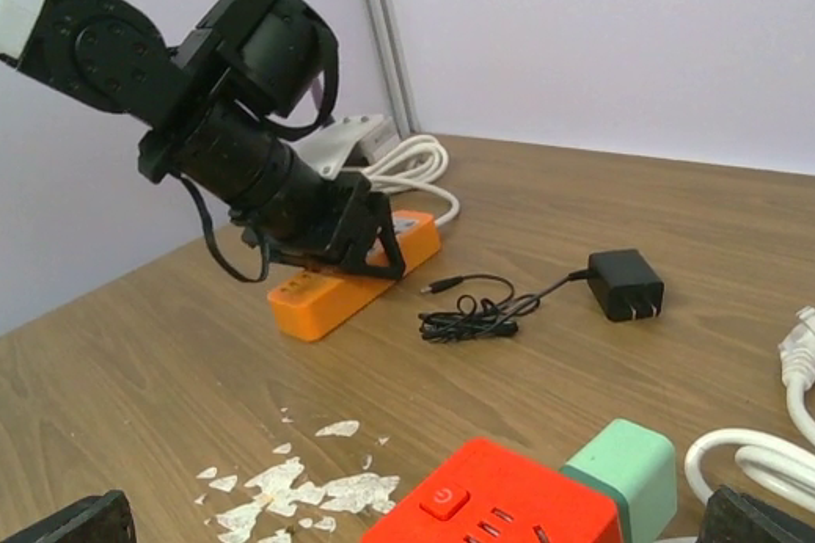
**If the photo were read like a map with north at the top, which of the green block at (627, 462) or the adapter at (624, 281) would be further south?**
the green block

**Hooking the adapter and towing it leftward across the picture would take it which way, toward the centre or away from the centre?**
toward the centre

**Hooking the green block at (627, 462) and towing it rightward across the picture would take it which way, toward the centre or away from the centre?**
away from the centre

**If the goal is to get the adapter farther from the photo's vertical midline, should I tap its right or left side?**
left

